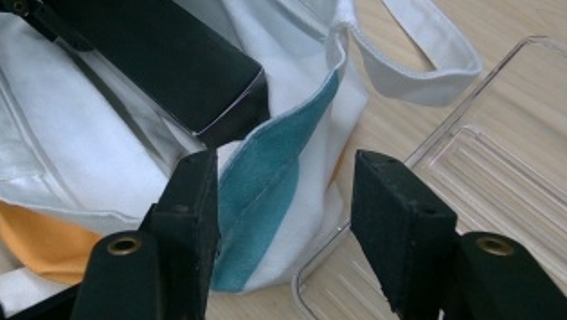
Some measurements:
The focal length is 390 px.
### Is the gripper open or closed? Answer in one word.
Open

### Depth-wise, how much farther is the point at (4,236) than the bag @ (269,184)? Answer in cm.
2.8 cm

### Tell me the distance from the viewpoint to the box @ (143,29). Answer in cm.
20.4 cm

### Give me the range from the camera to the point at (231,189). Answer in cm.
14.0 cm

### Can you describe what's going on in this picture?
A two-fingered gripper is positioned over a white fabric bag with teal and orange patches, and a black box sits in the bag's opening. A clear plastic tray lies to the right on a light wood-look surface.

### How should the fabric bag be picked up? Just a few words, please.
Pinch the fabric edge or strap.

